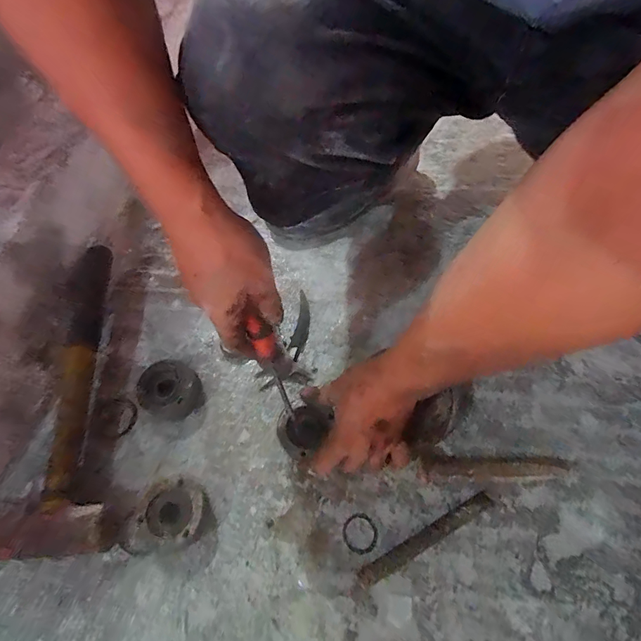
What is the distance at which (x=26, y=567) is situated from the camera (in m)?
0.396

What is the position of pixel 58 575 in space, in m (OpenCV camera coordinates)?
(-0.256, 0.249, 0.392)

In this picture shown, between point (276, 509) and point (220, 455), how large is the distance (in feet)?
0.285

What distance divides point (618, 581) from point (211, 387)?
455 millimetres

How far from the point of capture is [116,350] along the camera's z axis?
1.713 ft

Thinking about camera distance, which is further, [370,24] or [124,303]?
[124,303]

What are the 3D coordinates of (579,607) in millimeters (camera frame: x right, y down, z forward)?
(234, 259, 362)

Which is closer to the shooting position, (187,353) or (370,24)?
(370,24)

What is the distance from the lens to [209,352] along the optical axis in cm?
51.5

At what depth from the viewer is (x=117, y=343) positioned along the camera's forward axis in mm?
526

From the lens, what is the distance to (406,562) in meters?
0.391

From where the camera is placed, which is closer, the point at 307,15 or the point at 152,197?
the point at 307,15

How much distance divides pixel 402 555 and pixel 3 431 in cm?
44.5

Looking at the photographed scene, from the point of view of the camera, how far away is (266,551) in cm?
40.2

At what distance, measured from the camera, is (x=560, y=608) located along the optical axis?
1.193ft

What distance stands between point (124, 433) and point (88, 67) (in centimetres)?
37.6

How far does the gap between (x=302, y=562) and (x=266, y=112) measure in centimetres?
39.6

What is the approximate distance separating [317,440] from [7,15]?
39.4 centimetres

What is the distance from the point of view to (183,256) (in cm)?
29.5

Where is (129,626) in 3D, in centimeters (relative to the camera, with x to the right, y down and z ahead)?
(-17.8, 28.6, 37.5)

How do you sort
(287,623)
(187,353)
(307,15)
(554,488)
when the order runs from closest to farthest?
(307,15)
(287,623)
(554,488)
(187,353)

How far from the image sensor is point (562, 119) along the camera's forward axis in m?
0.295

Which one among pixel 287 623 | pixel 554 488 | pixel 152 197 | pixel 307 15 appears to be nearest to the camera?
pixel 307 15
